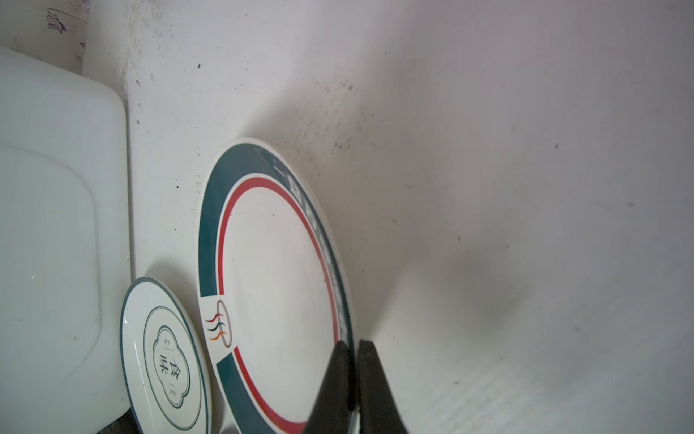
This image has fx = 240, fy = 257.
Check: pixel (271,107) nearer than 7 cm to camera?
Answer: no
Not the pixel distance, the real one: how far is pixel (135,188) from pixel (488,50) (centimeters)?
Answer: It comes to 36.4 cm.
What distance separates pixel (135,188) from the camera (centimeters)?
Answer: Its depth is about 28.6 cm.
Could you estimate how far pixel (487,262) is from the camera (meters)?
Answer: Maybe 0.105 m.
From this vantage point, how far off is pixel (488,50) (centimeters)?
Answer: Looks like 10.0 cm.
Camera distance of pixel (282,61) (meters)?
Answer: It's roughly 0.158 m from the lens.
